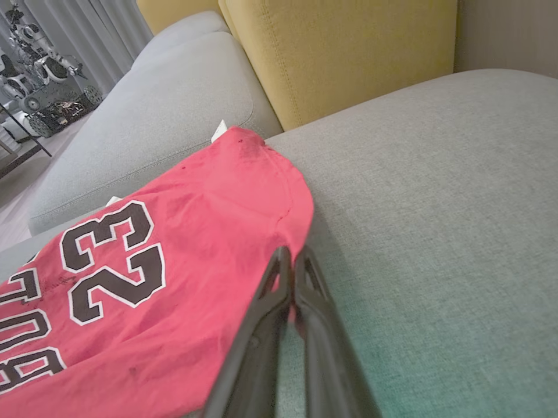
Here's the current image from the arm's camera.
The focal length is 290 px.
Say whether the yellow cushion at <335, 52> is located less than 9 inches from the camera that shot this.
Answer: No
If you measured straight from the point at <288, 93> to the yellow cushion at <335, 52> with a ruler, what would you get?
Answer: 3.7 inches
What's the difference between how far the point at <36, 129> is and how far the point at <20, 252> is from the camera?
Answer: 93.2 inches
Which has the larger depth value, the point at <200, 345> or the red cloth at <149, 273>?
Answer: The red cloth at <149, 273>
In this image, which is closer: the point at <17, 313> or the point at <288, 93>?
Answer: The point at <17, 313>
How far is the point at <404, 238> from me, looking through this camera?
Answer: 7.3 inches
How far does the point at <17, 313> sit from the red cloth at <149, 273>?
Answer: 4.1 inches
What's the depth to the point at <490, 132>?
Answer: 9.4 inches
